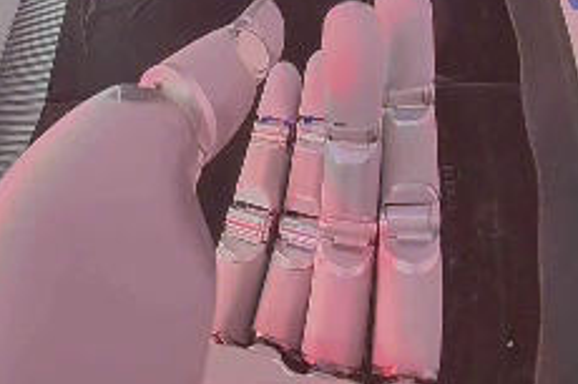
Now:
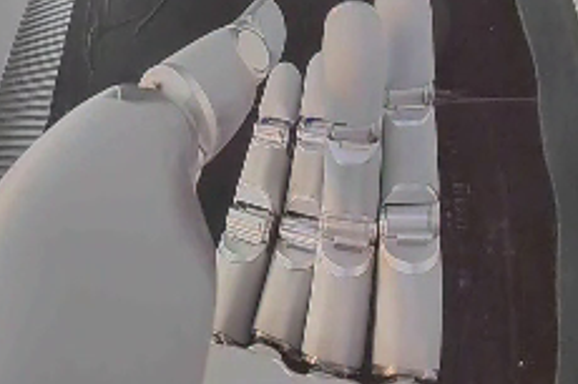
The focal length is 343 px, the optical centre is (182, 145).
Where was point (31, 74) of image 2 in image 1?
[27, 58]
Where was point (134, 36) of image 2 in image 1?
[130, 19]
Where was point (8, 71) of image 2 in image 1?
[5, 55]
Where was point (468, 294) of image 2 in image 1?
[458, 275]
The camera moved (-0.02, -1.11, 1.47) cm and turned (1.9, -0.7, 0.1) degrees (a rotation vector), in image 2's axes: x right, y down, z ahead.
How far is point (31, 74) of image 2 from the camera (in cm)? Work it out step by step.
Match in image 1: (27, 58)
Lens distortion: too large to triangulate
Depth by eye ≈ 150.8 cm
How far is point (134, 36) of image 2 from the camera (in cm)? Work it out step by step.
Match in image 1: (130, 19)
Lens distortion: too large to triangulate
Depth by eye ≈ 118.9 cm
